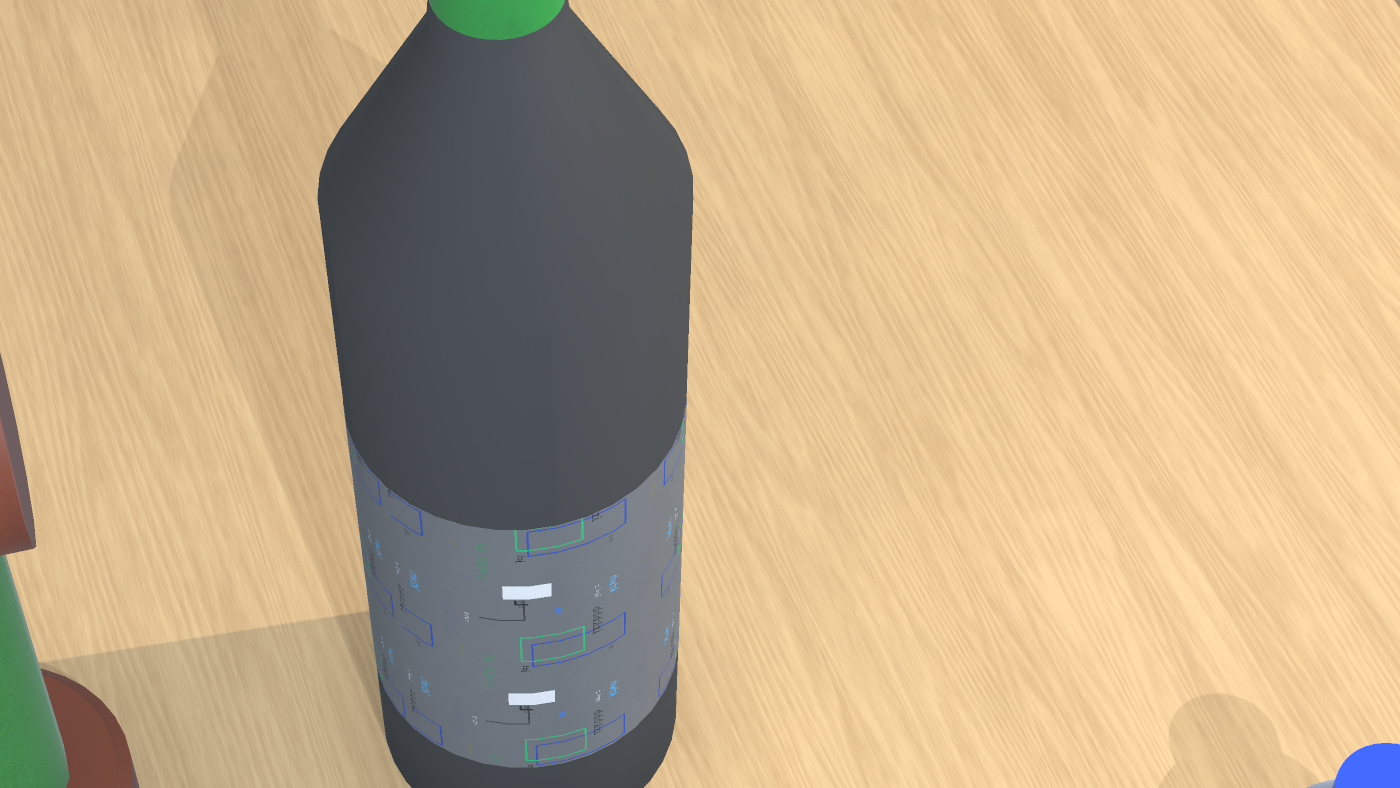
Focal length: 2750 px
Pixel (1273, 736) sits 828mm from the camera.
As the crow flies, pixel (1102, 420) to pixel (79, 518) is 331mm.
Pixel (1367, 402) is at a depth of 908mm.
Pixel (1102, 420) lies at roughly 900mm from the camera.
